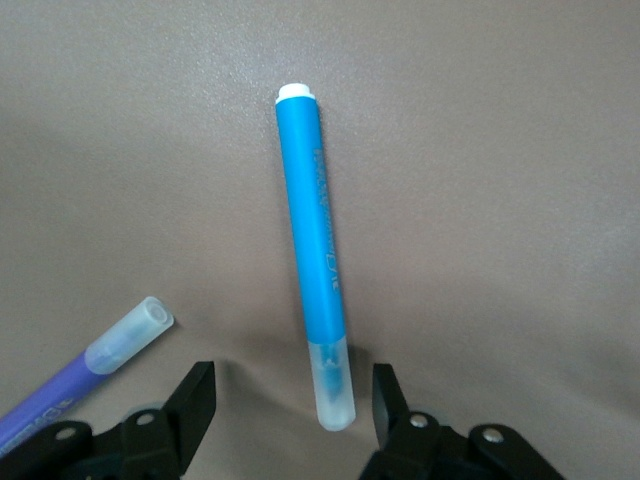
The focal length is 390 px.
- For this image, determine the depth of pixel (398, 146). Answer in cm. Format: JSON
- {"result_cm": 15.1}
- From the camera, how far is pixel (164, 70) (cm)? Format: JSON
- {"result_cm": 15.6}
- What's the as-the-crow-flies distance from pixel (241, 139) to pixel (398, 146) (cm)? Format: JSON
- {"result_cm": 6.3}
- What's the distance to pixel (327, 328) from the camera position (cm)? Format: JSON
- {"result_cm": 14.7}
